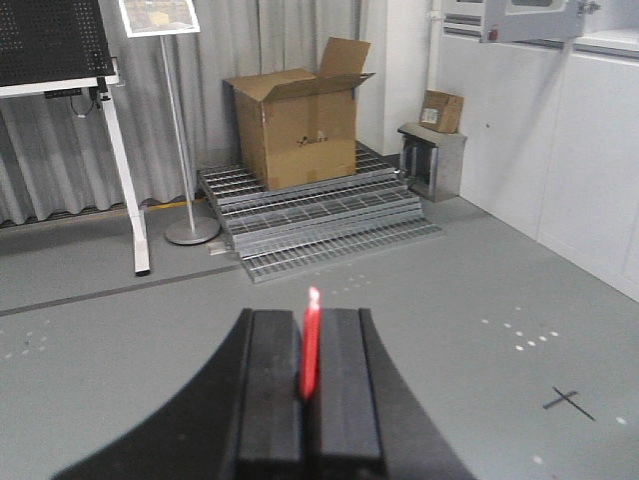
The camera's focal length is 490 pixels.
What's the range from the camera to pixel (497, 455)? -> 50.6 inches
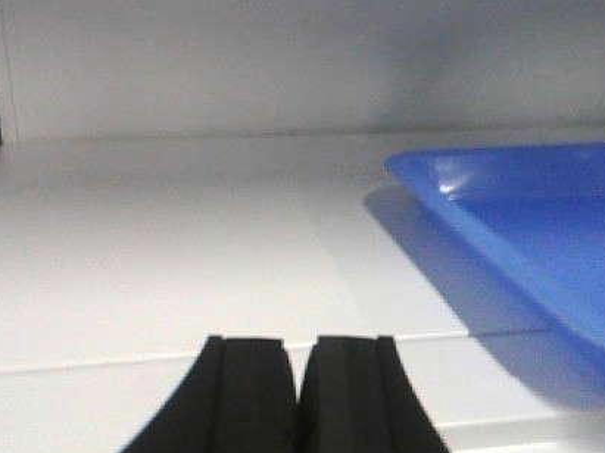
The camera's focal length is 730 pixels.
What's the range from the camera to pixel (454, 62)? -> 25.0 inches
